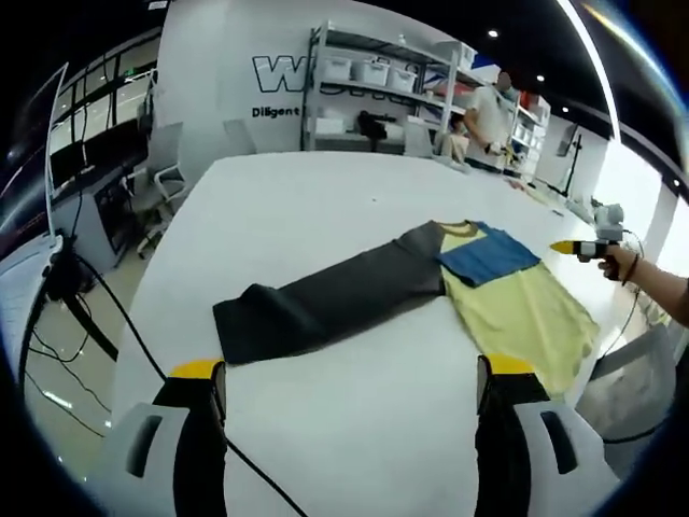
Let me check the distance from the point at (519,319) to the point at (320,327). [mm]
293 mm.
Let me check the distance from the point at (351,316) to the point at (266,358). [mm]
106 mm.
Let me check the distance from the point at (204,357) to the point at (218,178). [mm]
618 mm.
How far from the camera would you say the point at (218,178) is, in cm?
61.3 cm.
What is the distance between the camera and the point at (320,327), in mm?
236 mm.
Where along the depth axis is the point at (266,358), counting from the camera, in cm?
20.3 cm.
